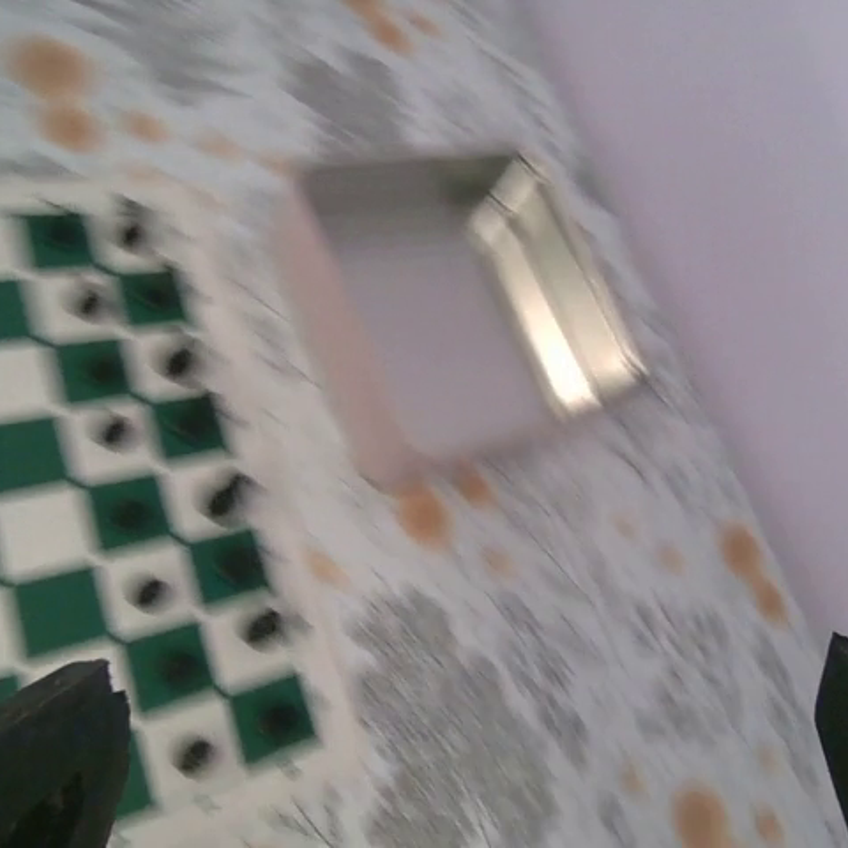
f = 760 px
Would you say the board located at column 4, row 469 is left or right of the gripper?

Left

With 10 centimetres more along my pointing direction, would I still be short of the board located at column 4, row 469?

Yes

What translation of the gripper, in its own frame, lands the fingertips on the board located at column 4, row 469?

Left: 21.9 centimetres; down: 8.9 centimetres; forward: 22.1 centimetres

